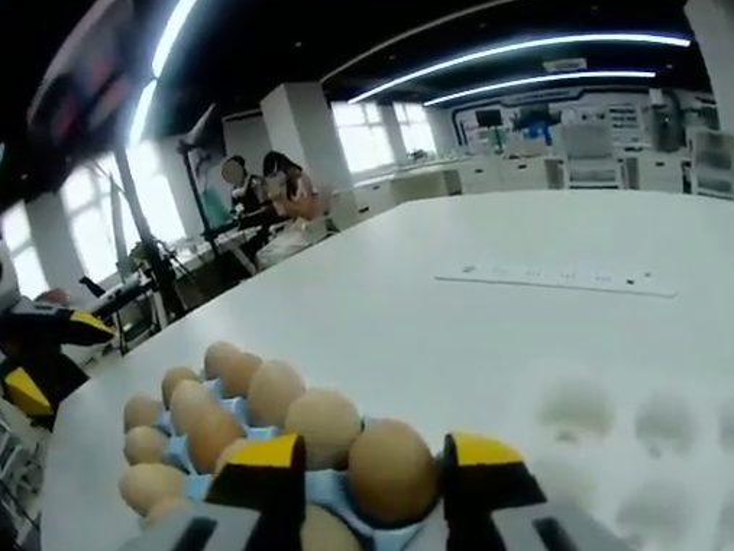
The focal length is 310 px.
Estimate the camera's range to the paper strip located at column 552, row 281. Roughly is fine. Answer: 29 centimeters
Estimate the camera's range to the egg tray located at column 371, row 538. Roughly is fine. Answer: 9 centimeters
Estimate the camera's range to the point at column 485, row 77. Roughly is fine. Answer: 502 centimeters
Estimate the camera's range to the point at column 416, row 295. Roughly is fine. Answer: 35 centimeters
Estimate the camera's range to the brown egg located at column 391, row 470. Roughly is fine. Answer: 10 centimeters
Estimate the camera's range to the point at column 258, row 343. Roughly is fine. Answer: 35 centimeters
